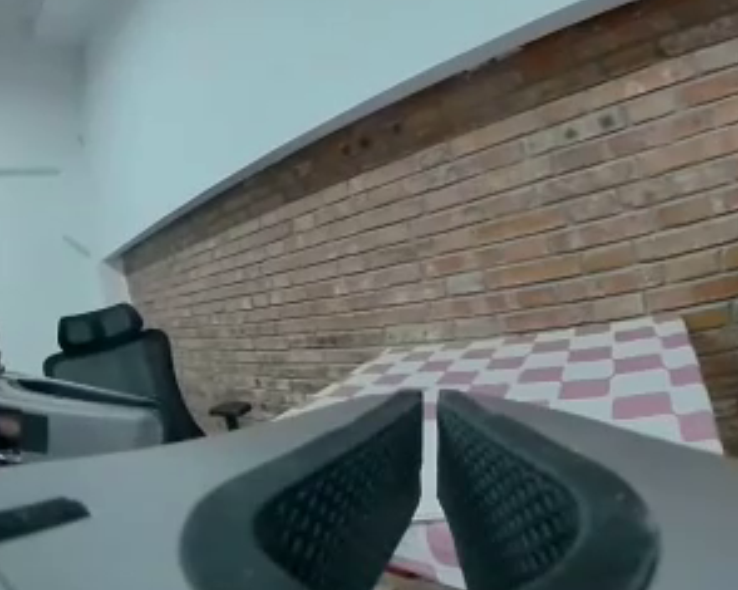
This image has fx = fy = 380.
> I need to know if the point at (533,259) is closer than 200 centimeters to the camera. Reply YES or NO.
YES
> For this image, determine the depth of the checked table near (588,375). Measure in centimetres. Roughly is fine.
60 centimeters
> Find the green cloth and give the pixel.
no green cloth visible
